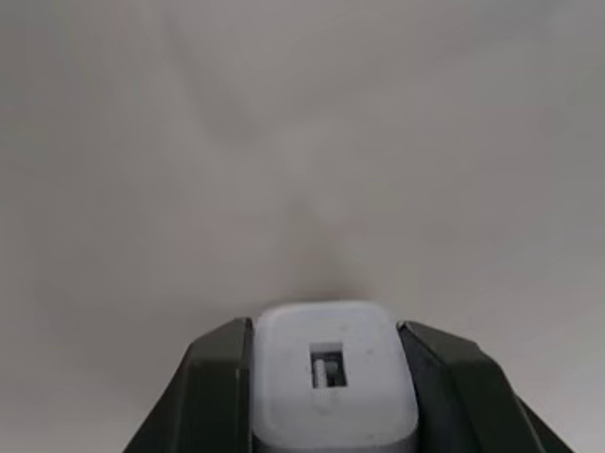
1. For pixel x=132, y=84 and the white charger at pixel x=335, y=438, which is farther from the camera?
Pixel x=132, y=84
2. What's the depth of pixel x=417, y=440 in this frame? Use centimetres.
8.3 cm
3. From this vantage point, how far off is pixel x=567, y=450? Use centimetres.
6.9 cm
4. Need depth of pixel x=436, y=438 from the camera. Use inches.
3.1 in
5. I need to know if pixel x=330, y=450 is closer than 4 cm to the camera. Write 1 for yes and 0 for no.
0
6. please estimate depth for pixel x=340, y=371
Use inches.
3.7 in
